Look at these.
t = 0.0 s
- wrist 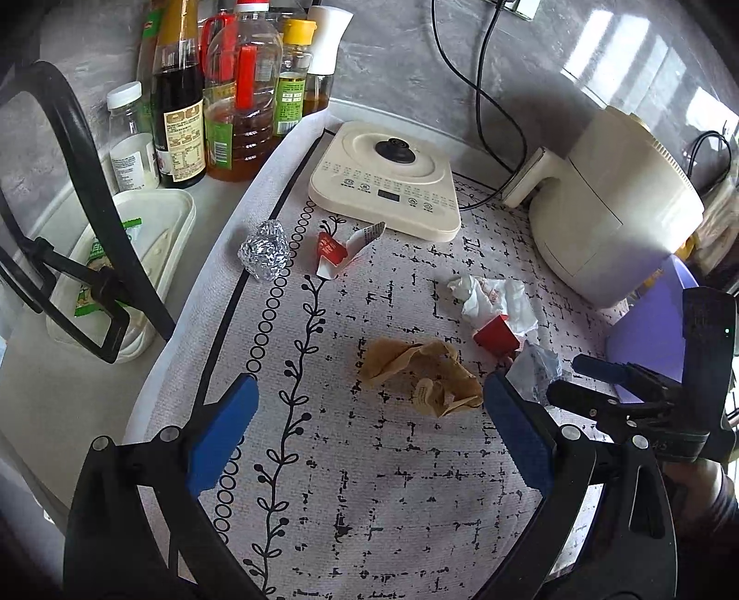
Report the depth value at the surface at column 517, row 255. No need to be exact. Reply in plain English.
I'd say 34 cm.
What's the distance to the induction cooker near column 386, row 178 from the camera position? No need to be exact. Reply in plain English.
Looks like 31 cm.
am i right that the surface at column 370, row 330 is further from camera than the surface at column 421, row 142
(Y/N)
N
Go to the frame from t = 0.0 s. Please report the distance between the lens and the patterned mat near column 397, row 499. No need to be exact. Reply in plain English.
The camera is 16 cm from the patterned mat near column 397, row 499.
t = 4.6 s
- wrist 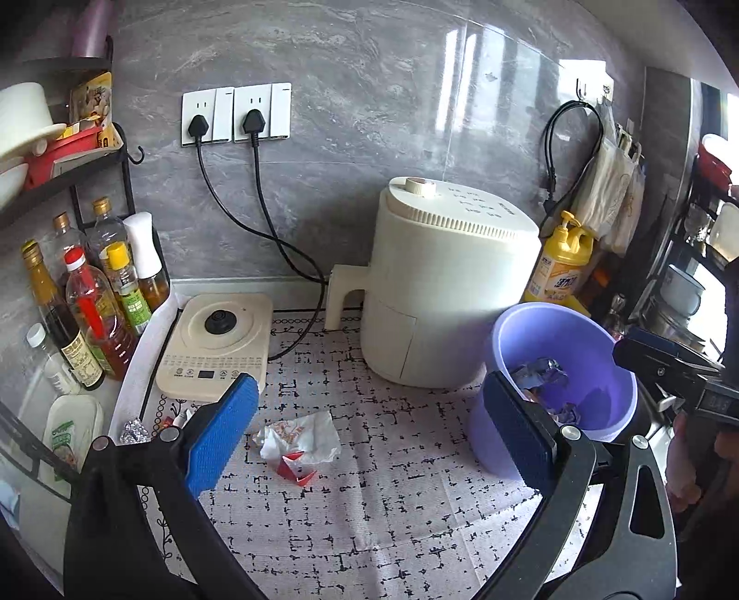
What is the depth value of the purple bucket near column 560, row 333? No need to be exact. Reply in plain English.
Close to 31 cm.
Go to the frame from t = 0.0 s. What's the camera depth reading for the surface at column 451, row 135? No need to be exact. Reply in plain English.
About 40 cm.
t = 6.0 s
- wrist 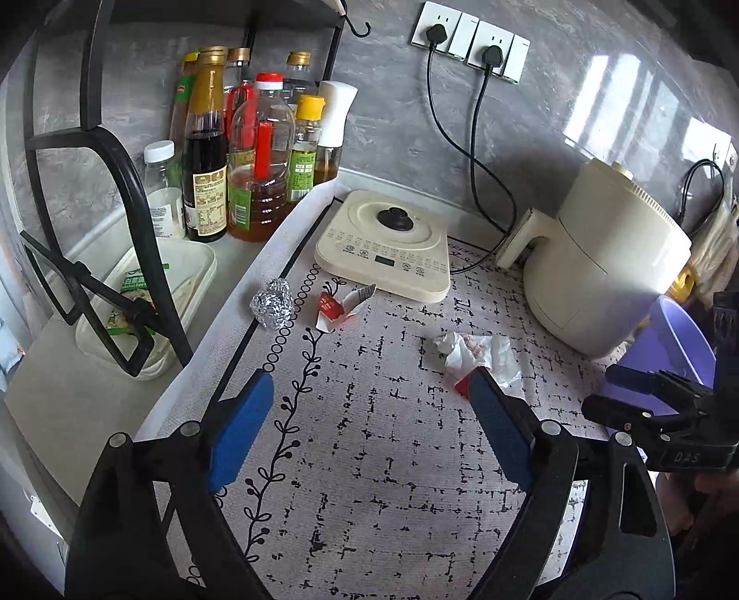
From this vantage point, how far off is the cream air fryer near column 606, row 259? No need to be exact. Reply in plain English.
Around 26 cm.
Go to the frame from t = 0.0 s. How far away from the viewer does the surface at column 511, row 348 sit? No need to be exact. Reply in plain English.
I'd say 23 cm.
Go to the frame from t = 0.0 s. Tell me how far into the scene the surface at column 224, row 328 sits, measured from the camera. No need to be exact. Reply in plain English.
It's about 19 cm away.
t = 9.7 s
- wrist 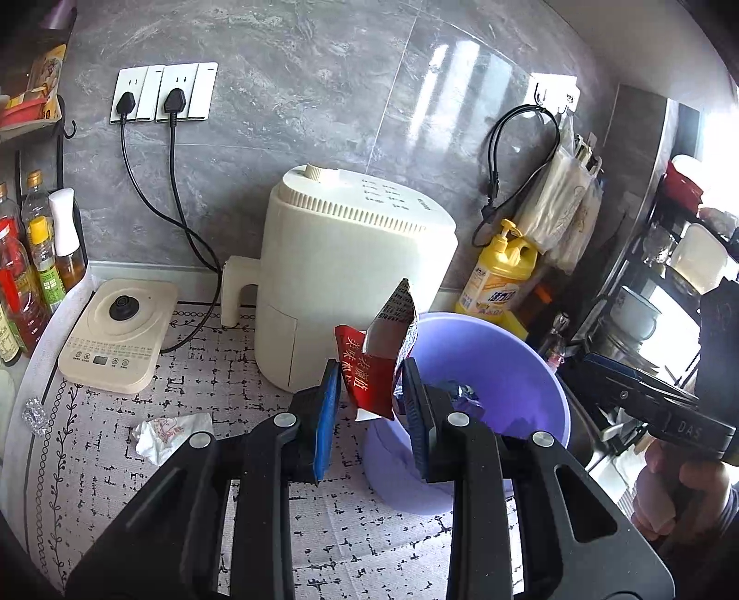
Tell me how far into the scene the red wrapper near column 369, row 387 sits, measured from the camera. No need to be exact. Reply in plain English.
Maybe 11 cm.
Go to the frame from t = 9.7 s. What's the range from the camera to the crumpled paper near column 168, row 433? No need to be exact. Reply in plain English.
It's about 23 cm away.
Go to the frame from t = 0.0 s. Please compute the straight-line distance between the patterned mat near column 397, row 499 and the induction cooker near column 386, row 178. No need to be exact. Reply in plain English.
Estimated: 31 cm.
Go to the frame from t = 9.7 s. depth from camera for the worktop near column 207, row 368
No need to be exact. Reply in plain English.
Close to 33 cm.
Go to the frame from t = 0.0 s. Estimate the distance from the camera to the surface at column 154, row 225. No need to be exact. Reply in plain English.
I'd estimate 20 cm.
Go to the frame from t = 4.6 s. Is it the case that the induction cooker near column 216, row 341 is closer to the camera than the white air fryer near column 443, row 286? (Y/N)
N
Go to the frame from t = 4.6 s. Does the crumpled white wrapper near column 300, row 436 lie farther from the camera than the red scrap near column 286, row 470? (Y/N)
Y
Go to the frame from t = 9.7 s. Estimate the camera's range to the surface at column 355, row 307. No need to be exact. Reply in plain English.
I'd say 26 cm.
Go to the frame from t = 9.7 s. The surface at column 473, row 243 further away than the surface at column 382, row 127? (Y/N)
Y
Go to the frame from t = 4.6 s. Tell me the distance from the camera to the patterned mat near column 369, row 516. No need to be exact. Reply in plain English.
The camera is 24 cm from the patterned mat near column 369, row 516.
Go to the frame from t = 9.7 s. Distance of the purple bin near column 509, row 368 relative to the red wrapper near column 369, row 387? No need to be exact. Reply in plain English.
roughly 24 cm
